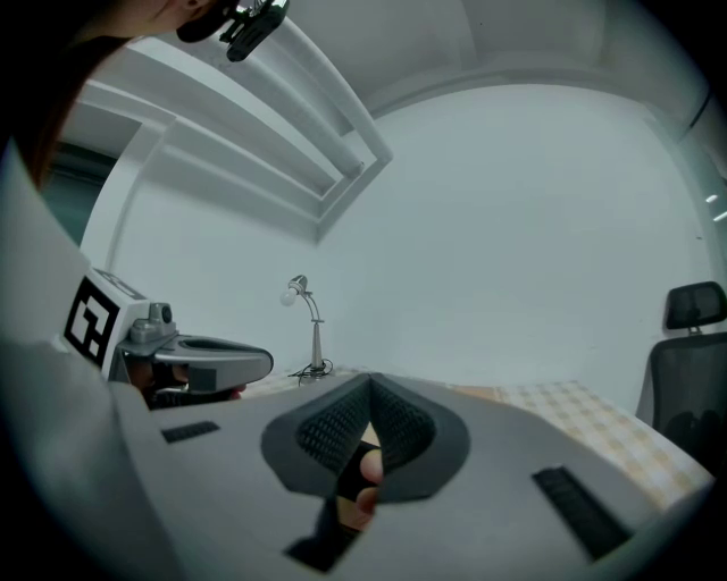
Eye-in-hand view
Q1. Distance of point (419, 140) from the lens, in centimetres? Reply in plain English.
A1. The depth of point (419, 140) is 75.6 cm.

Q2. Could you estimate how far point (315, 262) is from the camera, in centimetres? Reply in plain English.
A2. In this image, the depth of point (315, 262) is roughly 101.0 cm.

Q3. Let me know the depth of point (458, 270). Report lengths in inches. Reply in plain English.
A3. In camera coordinates, point (458, 270) has a depth of 23.8 in.

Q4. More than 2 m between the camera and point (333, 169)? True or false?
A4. False.

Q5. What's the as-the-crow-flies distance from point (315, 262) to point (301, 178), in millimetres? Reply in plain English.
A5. The vector from point (315, 262) to point (301, 178) has a length of 561 mm.

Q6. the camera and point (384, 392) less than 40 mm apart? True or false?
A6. False.

